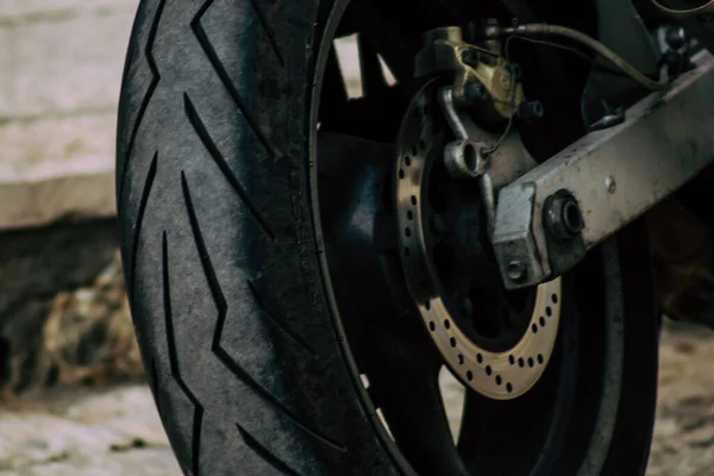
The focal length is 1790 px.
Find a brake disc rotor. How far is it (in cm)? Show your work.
Location: (431, 288)
Opposite edges: (402, 121), (514, 395)
Apparent size = sqrt((514 - 402)^2 + (395 - 121)^2) = 296 px
Actual size ≈ 21.5 cm
Depth = focal length * actual size / apparent size = 1790 * 21.5 / 296 = 130.0 cm
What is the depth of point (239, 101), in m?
1.165
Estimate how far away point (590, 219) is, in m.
1.331
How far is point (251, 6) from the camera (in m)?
1.179
